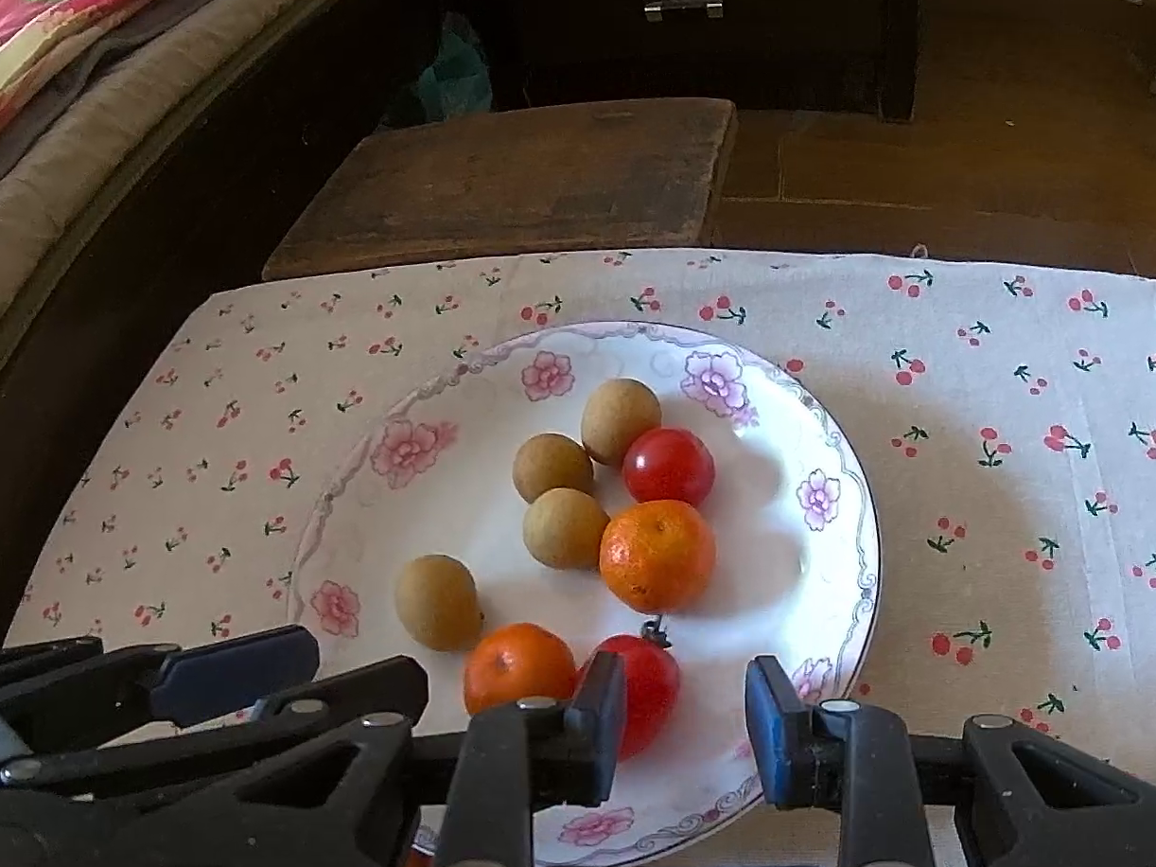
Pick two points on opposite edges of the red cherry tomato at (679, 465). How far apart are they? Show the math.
Physical size ≈ 2.9 cm
Edges: (624, 462), (714, 468)
Size in the image = sqrt((714 - 624)^2 + (468 - 462)^2) = 90 px
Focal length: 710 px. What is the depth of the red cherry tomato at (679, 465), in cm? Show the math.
Distance = focal length * physical size / size in the image = 710 * 2.9 / 90 = 22.9 cm
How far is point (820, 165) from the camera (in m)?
0.734
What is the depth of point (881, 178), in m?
0.713
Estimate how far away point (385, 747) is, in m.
0.080
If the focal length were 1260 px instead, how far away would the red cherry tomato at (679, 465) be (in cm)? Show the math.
Distance = focal length * physical size / size in the image = 1260 * 2.9 / 90 = 40.6 cm
